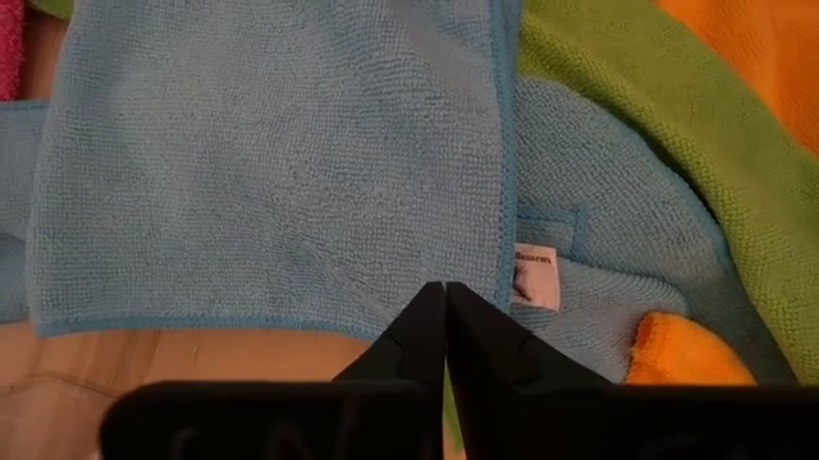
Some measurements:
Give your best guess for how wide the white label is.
1.4cm
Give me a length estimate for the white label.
2.0cm
